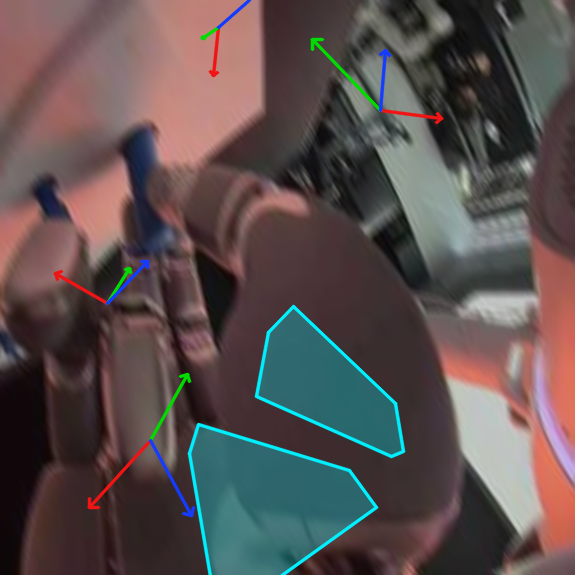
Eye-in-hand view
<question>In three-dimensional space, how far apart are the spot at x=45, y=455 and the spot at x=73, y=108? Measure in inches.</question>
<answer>17.1 inches.</answer>
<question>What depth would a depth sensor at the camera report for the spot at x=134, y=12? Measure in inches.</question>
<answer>2.0 inches.</answer>
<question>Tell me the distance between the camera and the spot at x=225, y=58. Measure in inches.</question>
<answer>4.3 inches.</answer>
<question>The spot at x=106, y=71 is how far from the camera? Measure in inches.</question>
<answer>2.3 inches.</answer>
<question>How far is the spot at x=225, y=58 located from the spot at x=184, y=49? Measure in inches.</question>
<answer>1.3 inches.</answer>
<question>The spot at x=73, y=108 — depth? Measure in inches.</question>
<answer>2.2 inches.</answer>
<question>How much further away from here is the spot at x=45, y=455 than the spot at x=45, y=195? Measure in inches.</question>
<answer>6.5 inches.</answer>
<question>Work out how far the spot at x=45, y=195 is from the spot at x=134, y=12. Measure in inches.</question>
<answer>2.7 inches.</answer>
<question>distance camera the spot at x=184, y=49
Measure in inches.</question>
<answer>3.2 inches.</answer>
